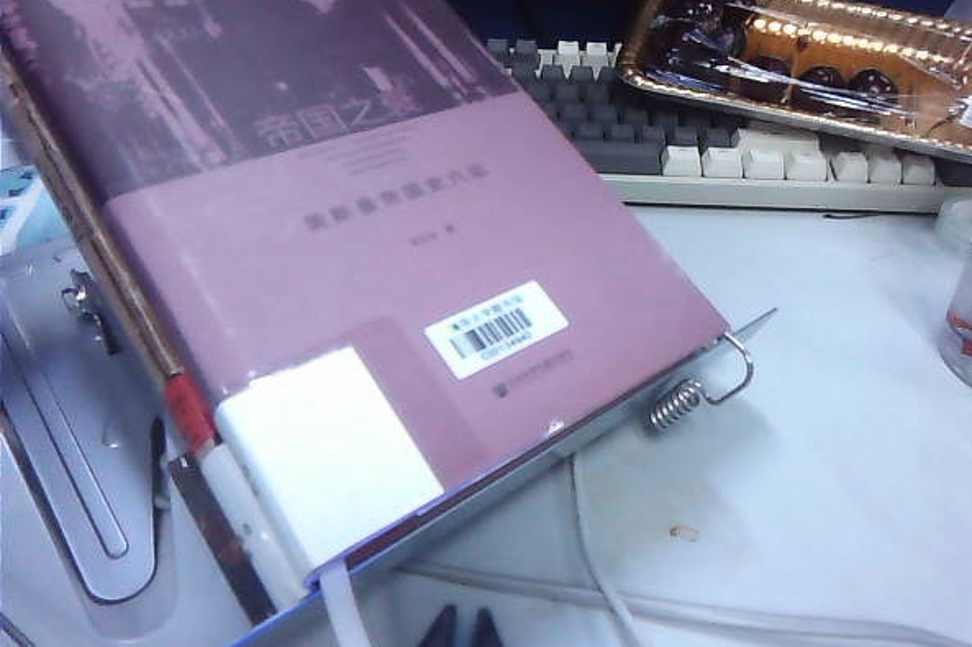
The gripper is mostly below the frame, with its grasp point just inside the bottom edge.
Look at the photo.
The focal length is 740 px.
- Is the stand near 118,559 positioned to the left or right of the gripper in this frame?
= left
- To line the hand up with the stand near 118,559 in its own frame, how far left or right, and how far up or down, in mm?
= 125 left / 102 down
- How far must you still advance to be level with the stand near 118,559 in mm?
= 106
